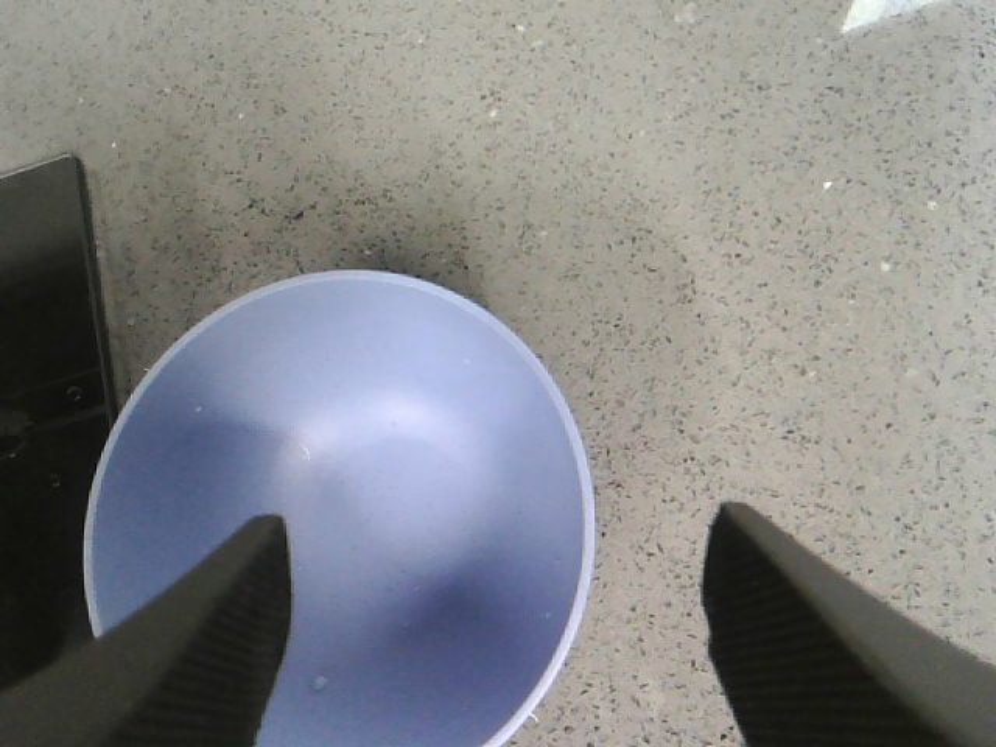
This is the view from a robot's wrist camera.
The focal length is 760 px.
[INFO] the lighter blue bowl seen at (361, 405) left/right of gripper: left
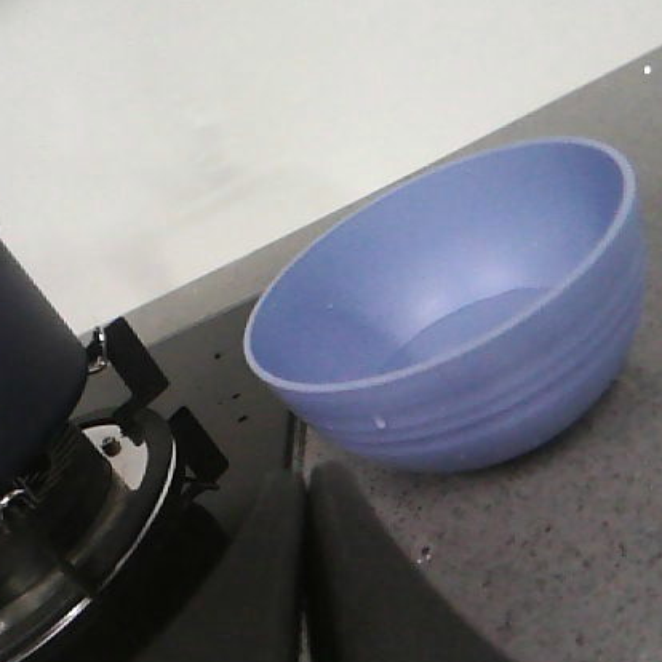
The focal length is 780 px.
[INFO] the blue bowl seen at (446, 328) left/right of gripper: right
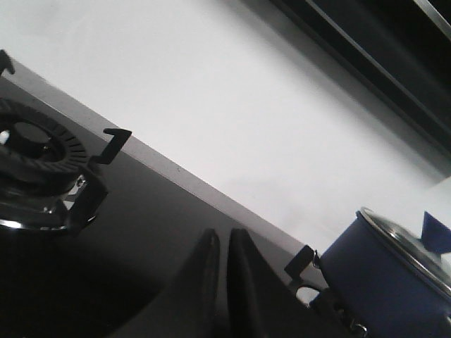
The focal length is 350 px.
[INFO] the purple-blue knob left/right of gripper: right
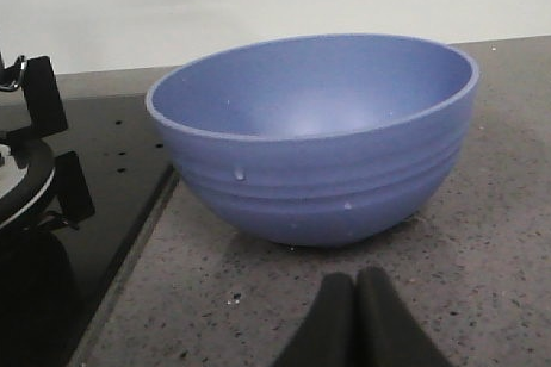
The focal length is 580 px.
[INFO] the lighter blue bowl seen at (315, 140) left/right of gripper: left
